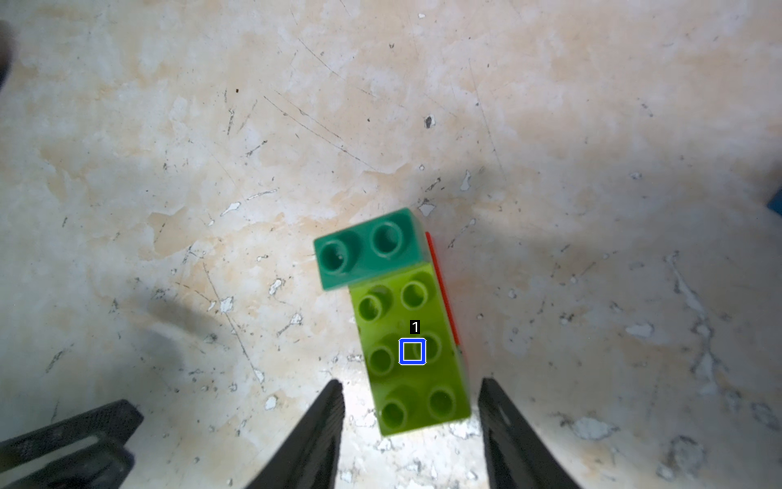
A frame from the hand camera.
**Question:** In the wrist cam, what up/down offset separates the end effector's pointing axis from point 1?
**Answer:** Up: 1.9 centimeters.

